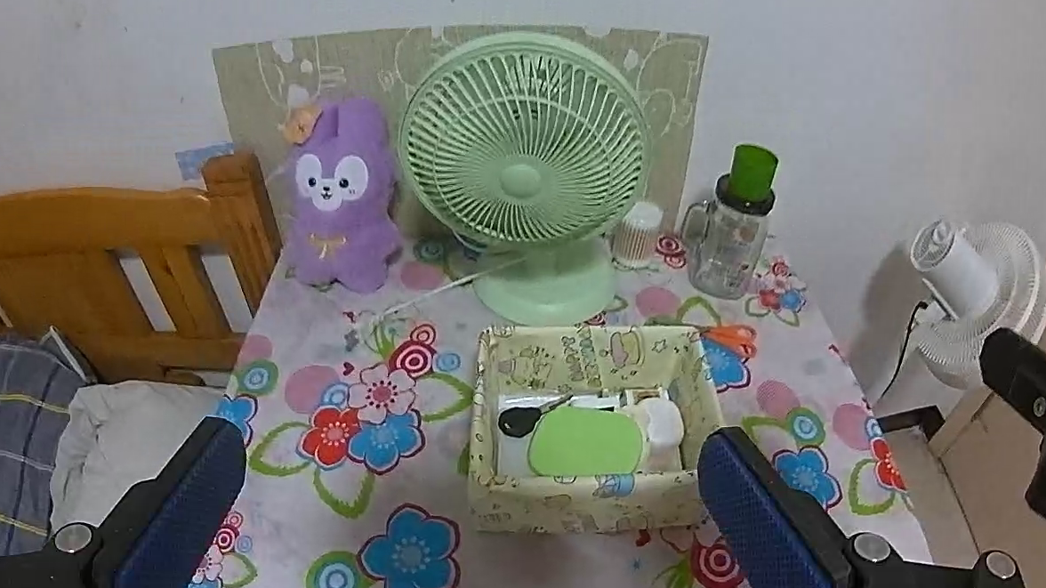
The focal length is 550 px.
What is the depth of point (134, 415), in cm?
58.1
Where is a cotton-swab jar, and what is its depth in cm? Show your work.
Position in the image: (640, 234)
Opposite edges: (626, 266), (647, 201)
Apparent span = √((647 - 626)² + (266 - 201)²) = 68 px
True span ≈ 8.8 cm
Distance from the camera = focal length · true span / apparent span = 550 · 8.8 / 68 = 71.2 cm
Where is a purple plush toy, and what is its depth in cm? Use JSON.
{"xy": [342, 197], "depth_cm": 60.8}
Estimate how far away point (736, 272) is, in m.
0.596
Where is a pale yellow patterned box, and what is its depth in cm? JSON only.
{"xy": [583, 501], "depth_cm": 36.4}
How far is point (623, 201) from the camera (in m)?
0.480
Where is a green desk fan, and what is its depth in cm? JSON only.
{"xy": [522, 170], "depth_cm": 43.9}
